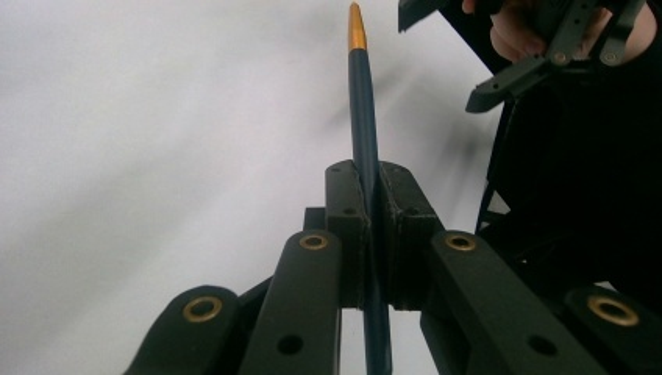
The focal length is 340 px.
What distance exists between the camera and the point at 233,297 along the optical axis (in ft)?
0.198

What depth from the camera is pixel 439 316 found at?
7.4 centimetres

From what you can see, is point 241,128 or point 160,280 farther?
point 241,128

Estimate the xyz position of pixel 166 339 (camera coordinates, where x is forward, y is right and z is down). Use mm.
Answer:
(51, -25, 23)

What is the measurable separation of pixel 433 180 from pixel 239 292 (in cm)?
19.0

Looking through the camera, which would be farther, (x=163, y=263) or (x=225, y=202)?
(x=225, y=202)

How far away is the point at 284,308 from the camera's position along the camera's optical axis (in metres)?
0.055

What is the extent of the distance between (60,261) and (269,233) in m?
0.085

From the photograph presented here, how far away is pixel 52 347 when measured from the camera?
0.363 feet

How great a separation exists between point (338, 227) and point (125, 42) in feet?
0.545

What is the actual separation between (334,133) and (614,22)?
0.538 feet

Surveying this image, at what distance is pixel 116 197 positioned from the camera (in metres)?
0.140

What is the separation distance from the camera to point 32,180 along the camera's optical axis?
0.413ft

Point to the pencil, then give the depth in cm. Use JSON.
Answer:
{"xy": [361, 100], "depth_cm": 10.2}

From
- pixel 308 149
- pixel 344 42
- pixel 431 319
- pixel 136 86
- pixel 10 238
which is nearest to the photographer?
pixel 431 319

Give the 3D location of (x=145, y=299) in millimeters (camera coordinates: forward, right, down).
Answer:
(131, -72, 43)

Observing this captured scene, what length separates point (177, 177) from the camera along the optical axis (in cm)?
15.9

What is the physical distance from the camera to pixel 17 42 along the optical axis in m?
0.143
